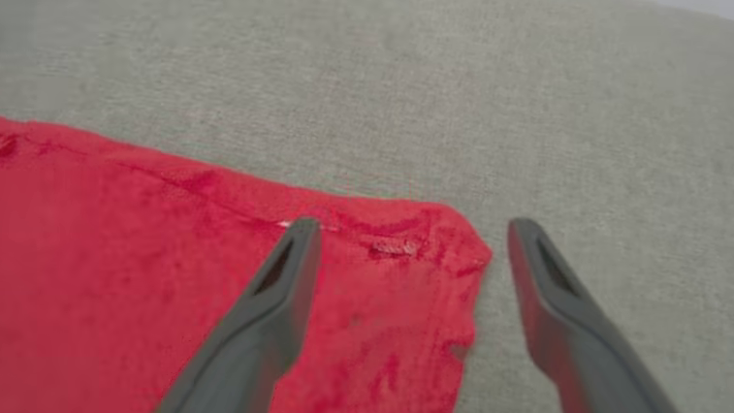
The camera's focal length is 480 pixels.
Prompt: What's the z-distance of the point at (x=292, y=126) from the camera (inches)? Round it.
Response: Roughly 9 inches from the viewpoint.

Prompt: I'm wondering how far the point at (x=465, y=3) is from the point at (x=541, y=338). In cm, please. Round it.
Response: 27 centimeters

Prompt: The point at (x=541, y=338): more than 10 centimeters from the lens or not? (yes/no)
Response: No.

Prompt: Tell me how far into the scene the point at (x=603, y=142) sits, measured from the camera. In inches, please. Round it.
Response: The point at (x=603, y=142) sits about 9 inches away.

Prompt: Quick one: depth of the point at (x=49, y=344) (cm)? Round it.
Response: Roughly 19 centimeters.

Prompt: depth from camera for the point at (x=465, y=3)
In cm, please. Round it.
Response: 30 centimeters, roughly.

